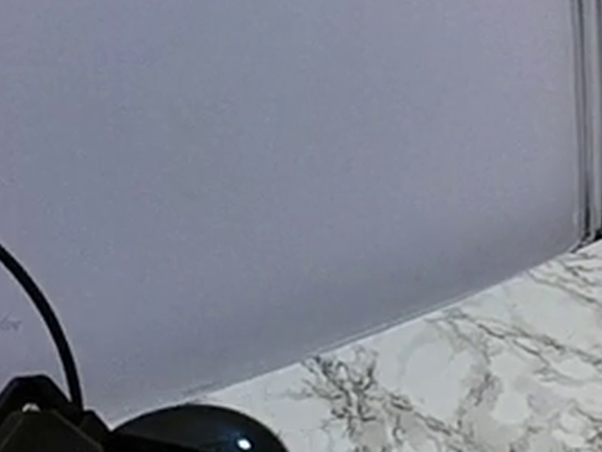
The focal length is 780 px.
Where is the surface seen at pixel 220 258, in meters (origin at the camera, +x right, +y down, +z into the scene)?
(-0.074, 0.030, 0.716)

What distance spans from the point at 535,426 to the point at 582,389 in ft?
0.193

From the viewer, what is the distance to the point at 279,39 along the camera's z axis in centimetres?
66.5

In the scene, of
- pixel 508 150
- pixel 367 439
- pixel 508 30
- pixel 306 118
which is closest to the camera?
pixel 367 439

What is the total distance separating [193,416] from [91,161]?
0.507 metres

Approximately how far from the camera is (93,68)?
61.3 centimetres

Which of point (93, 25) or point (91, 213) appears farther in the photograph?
point (91, 213)

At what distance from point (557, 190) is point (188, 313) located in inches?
17.01

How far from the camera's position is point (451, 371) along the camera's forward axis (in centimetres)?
65.6

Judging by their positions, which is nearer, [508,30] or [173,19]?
[173,19]

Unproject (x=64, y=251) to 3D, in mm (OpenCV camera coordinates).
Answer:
(-204, 25, 657)

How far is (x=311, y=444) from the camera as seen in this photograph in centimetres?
60.1

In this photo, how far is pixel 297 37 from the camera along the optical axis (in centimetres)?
67.1

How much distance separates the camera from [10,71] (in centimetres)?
58.8

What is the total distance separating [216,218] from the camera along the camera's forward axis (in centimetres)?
70.0

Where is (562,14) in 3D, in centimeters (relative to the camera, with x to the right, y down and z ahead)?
(28.0, -22.0, 77.7)

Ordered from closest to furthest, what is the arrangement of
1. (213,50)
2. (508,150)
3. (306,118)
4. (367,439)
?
(367,439) < (213,50) < (306,118) < (508,150)

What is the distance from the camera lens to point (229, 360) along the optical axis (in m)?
0.756

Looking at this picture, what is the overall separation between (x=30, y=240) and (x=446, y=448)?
38.1 cm

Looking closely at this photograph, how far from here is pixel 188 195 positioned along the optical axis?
68.3cm

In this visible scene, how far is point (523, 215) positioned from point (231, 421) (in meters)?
0.729

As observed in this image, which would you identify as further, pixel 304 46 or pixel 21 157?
pixel 304 46

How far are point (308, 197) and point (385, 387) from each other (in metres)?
0.193
